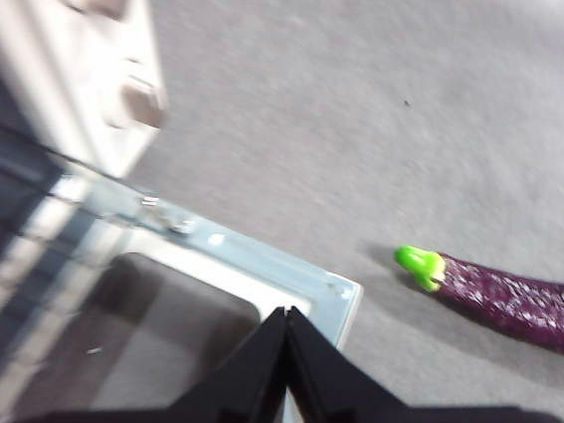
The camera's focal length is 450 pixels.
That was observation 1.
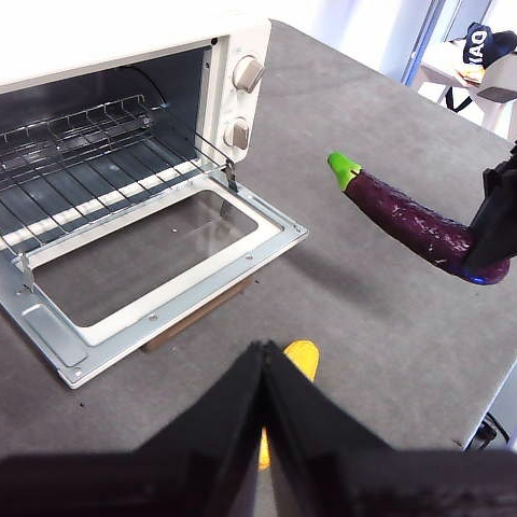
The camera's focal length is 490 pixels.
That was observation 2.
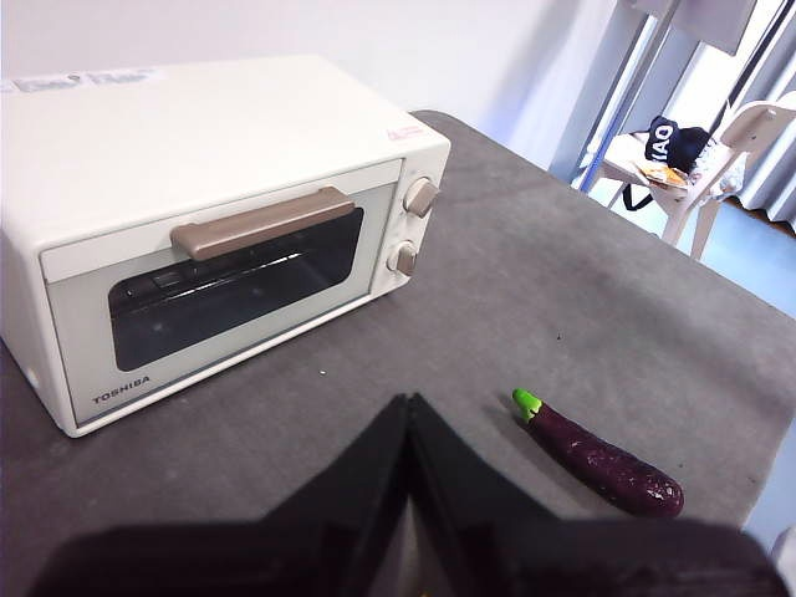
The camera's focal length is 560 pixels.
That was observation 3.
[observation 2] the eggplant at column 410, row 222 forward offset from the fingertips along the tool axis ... 27.6 centimeters
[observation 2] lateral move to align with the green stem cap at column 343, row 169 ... 7.1 centimeters right
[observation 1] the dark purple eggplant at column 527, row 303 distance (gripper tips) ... 21.0 centimeters
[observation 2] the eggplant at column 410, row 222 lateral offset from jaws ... 11.9 centimeters right
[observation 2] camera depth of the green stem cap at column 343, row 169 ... 43.6 centimeters
